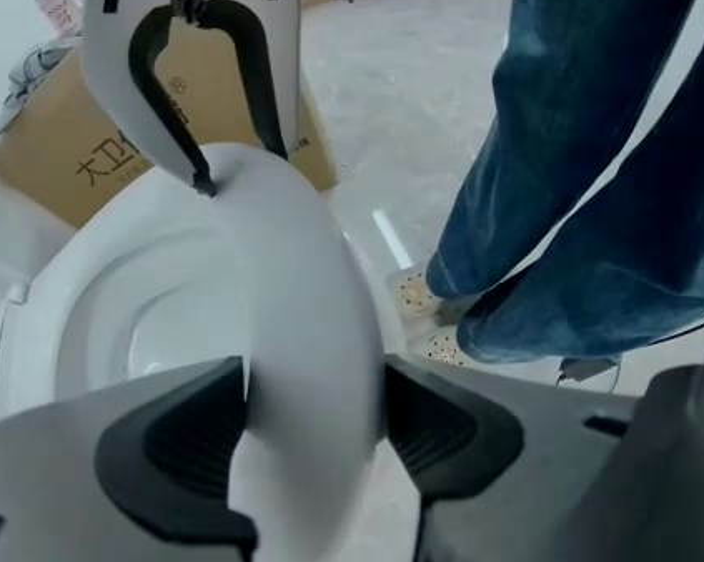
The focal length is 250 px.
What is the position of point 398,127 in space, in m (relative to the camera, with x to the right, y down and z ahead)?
(0.161, -0.476, 0.702)

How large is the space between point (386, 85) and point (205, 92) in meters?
0.724

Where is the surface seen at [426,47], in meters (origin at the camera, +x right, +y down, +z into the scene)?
(0.384, -1.019, 0.834)

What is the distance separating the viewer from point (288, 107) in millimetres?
99

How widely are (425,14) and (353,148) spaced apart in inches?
48.39

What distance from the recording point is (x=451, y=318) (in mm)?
535

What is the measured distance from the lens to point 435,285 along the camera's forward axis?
50.7cm

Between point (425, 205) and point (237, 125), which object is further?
point (425, 205)

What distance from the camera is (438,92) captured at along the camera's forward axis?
28.58 inches

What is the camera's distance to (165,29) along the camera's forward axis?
57 mm

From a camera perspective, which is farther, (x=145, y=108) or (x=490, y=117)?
(x=490, y=117)

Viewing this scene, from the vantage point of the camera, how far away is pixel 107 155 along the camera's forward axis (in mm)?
342

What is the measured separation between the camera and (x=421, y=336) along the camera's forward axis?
533mm

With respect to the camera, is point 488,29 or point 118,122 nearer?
point 118,122

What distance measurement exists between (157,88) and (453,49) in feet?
4.271

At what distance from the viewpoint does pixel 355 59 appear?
2.913 feet

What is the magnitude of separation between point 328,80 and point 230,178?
109.0 centimetres
